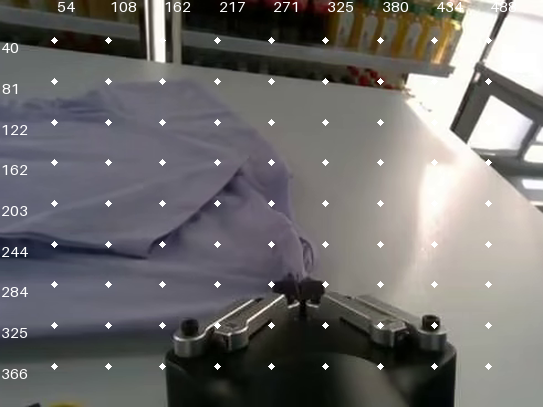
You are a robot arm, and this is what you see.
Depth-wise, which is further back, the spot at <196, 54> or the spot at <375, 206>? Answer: The spot at <196, 54>.
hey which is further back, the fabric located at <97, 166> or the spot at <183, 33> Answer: The spot at <183, 33>.
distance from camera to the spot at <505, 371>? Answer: 218 millimeters.
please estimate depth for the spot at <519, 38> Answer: 1832 millimeters.
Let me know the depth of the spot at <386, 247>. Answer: 303 millimeters.
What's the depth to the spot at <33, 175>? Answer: 308 millimeters.
